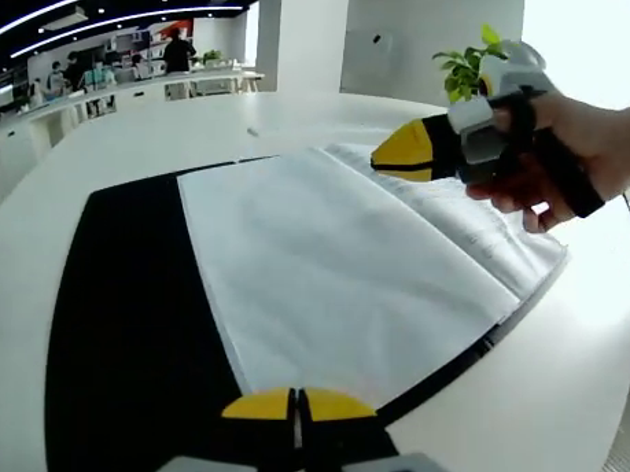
closer to viewer the spot at (173, 28) vs the spot at (483, 401): the spot at (483, 401)
proximity winner the spot at (125, 169) vs the spot at (471, 380): the spot at (471, 380)
the spot at (461, 176) camera distance: 203 mm
line length the spot at (461, 176) to the spot at (378, 207): 81 mm
the spot at (431, 162) camera distance: 197 mm
the spot at (378, 207) range from camera: 254 mm
